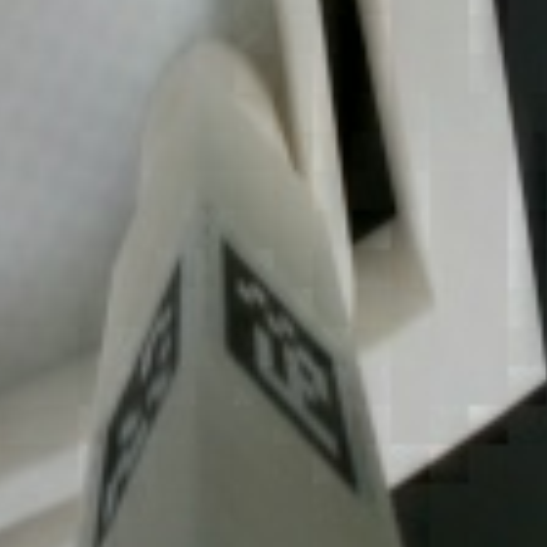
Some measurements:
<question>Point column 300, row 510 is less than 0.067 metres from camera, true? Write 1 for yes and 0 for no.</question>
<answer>0</answer>
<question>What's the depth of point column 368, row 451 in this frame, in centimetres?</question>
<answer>10.7 centimetres</answer>
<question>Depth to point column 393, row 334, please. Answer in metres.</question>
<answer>0.168 metres</answer>
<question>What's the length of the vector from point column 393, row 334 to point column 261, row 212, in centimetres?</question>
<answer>4.9 centimetres</answer>
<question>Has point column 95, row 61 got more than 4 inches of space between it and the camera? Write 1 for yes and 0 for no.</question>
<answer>1</answer>
